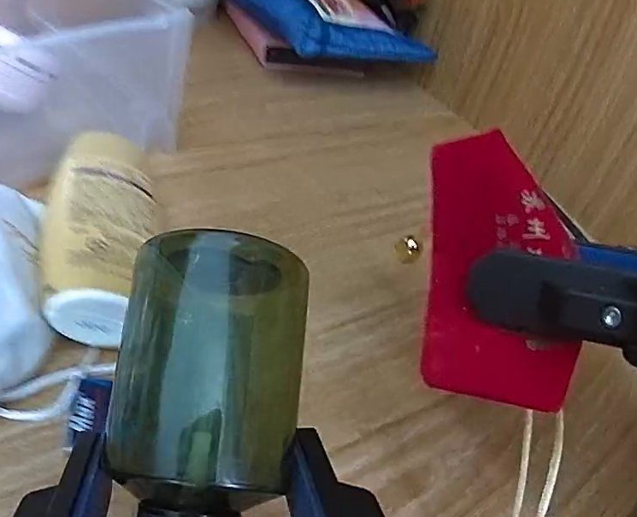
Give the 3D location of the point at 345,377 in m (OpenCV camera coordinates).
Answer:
(0.010, 0.043, 0.190)

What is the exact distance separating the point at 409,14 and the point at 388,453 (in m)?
0.316

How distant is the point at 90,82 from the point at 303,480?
0.186 m

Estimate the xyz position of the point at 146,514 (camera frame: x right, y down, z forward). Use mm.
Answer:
(-32, 51, 91)

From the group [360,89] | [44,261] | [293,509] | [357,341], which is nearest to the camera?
[293,509]

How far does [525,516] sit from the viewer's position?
0.167 metres

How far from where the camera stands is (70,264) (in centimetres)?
15.4

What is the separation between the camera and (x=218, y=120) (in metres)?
0.295

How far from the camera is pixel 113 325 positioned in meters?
0.160

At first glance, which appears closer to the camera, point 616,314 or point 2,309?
point 616,314

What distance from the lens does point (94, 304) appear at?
0.496 feet

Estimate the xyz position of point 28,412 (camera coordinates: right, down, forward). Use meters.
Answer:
(-0.090, 0.048, 0.142)

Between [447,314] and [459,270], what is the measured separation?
0.013 meters

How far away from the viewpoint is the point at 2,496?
0.122 meters

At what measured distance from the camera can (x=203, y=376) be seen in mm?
97

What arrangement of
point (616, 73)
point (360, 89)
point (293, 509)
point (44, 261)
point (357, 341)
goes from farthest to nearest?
1. point (360, 89)
2. point (616, 73)
3. point (357, 341)
4. point (44, 261)
5. point (293, 509)

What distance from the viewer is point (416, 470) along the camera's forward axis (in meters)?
0.170

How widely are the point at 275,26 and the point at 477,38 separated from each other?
0.486ft

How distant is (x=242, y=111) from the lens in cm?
30.9

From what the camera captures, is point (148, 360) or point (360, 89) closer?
point (148, 360)

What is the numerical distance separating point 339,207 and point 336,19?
0.145 metres

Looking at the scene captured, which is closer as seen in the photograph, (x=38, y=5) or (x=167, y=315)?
(x=167, y=315)

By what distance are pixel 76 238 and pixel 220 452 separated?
0.338 feet
